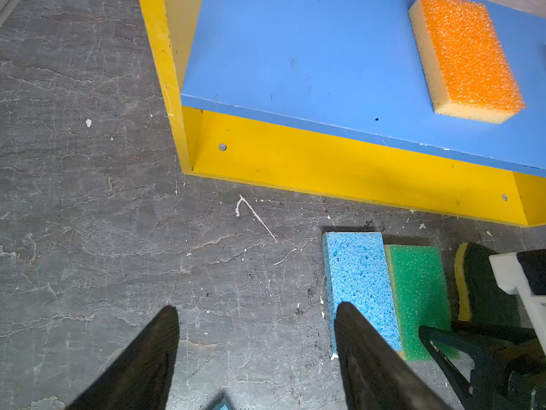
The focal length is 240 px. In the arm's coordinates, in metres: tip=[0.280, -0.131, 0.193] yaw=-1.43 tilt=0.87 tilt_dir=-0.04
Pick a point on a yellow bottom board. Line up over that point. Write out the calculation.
Yellow bottom board: at (276, 156)
Where the gripper would land: (221, 303)
Gap right in the picture: about 0.062 m
Gap up in the picture: about 0.161 m
Picture right, in the arm's axes = (cos(yaw), sin(yaw)) = (cos(-1.43), sin(-1.43)) = (0.140, -0.990)
Picture up, in the arm's axes = (-sin(yaw), cos(yaw)) = (0.990, 0.140)
Move = gap right * picture right + gap up * picture up = 0.062 * (0.140, -0.990) + 0.161 * (0.990, 0.140) = (0.168, -0.039) m
New position = tip + move = (0.280, -0.131) + (0.168, -0.039) = (0.448, -0.170) m
Distance to move = sqrt(0.168^2 + (-0.039)^2) = 0.172 m
Lined up to begin with (within 0.02 m)? 0.172 >= 0.02, so no
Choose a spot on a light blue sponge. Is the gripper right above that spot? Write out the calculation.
Light blue sponge: at (356, 270)
Where the gripper would land: (221, 303)
Gap right in the picture: about 0.155 m
Gap up in the picture: about 0.030 m
Picture right, in the arm's axes = (cos(yaw), sin(yaw)) = (cos(-1.43), sin(-1.43)) = (0.140, -0.990)
Picture up, in the arm's axes = (-sin(yaw), cos(yaw)) = (0.990, 0.140)
Move = gap right * picture right + gap up * picture up = 0.155 * (0.140, -0.990) + 0.030 * (0.990, 0.140) = (0.051, -0.149) m
New position = tip + move = (0.280, -0.131) + (0.051, -0.149) = (0.331, -0.280) m
Distance to move = sqrt(0.051^2 + (-0.149)^2) = 0.157 m
Lined up (within 0.02 m)? 0.157 >= 0.02, so no
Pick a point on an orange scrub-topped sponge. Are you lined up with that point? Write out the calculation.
Orange scrub-topped sponge: at (472, 85)
Where the gripper would land: (221, 303)
Gap right in the picture: about 0.182 m
Gap up in the picture: about 0.152 m
Picture right, in the arm's axes = (cos(yaw), sin(yaw)) = (cos(-1.43), sin(-1.43)) = (0.140, -0.990)
Picture up, in the arm's axes = (-sin(yaw), cos(yaw)) = (0.990, 0.140)
Move = gap right * picture right + gap up * picture up = 0.182 * (0.140, -0.990) + 0.152 * (0.990, 0.140) = (0.176, -0.159) m
New position = tip + move = (0.280, -0.131) + (0.176, -0.159) = (0.456, -0.290) m
Distance to move = sqrt(0.176^2 + (-0.159)^2) = 0.237 m
Lined up (within 0.02 m)? 0.237 >= 0.02, so no
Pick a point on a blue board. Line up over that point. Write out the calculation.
Blue board: at (305, 53)
Where the gripper would land: (221, 303)
Gap right in the picture: about 0.050 m
Gap up in the picture: about 0.179 m
Picture right, in the arm's axes = (cos(yaw), sin(yaw)) = (cos(-1.43), sin(-1.43)) = (0.140, -0.990)
Picture up, in the arm's axes = (-sin(yaw), cos(yaw)) = (0.990, 0.140)
Move = gap right * picture right + gap up * picture up = 0.050 * (0.140, -0.990) + 0.179 * (0.990, 0.140) = (0.184, -0.024) m
New position = tip + move = (0.280, -0.131) + (0.184, -0.024) = (0.464, -0.155) m
Distance to move = sqrt(0.184^2 + (-0.024)^2) = 0.186 m
Lined up to begin with (within 0.02 m)? 0.186 >= 0.02, so no
